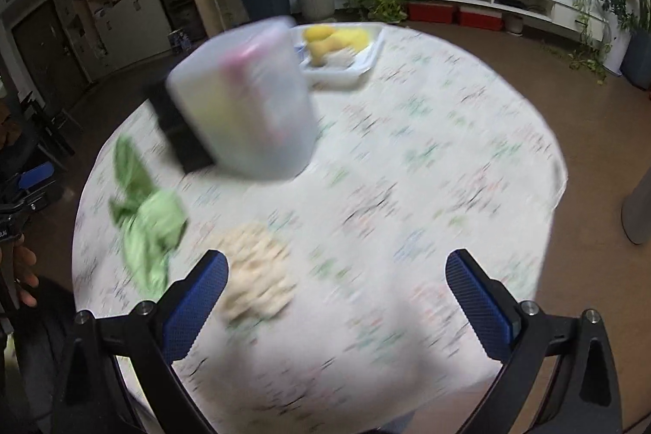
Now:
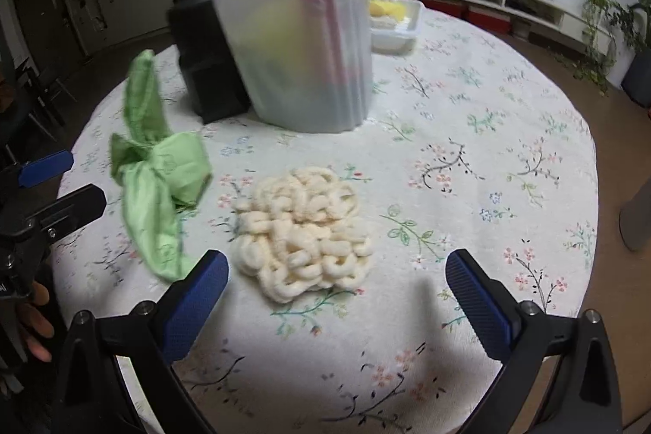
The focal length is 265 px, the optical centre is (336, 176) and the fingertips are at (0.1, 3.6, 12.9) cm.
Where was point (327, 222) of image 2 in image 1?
[254, 266]
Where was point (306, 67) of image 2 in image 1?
[245, 134]
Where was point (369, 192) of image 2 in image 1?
[299, 236]
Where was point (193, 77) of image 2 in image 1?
[170, 138]
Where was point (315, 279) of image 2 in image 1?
[245, 307]
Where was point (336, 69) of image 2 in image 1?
[265, 137]
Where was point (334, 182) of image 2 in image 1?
[261, 235]
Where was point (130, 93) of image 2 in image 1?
[117, 163]
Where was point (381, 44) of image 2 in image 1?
[336, 82]
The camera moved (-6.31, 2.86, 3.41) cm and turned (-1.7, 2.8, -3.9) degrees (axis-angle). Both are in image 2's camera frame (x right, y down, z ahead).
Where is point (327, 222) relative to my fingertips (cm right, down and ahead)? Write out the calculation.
In image 1: (254, 266)
Lens distortion: too large to triangulate
Depth by eye ≈ 13.0 cm
Right of the camera = (x - centre x) * depth / focal length = (327 - 336) * 13.0 / 265 = -0.4 cm
Down from the camera = (y - centre y) * depth / focal length = (222 - 176) * 13.0 / 265 = 2.3 cm
Offset = (right, down, depth) - fingertips = (-0.4, 2.3, 13.0) - (0.1, 3.6, 12.9) = (-0.5, -1.3, 0.1) cm
If I closed now, would that point be between the fingertips? maybe
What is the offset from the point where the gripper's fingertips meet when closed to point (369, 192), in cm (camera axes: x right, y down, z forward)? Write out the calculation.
In image 1: (299, 236)
Lens distortion: small
With the camera's turn undone = (299, 236) rotated by (1.7, -2.8, 3.9) degrees = (282, 225)
Disparity in x = 282 - 369 = -87 px
Pixels from centre = 282 - 336 = -54 px
Depth = (focal length * move right - pixels from centre * move ahead) / disparity = (265 * (-6.31) - (-54) * 3.41) / (-87) = (-1672.15 - (-184.14)) / (-87) = -1488.01 / (-87) = 17.1 cm
Right of the camera = (x - centre x) * depth / focal length = (369 - 336) * 17.1 / 265 = 2.1 cm
Down from the camera = (y - centre y) * depth / focal length = (192 - 176) * 17.1 / 265 = 1.0 cm
Offset = (right, down, depth) - fingertips = (2.1, 1.0, 17.1) - (0.1, 3.6, 12.9) = (2.0, -2.6, 4.2) cm
If I closed now, would that point be between the fingertips? no
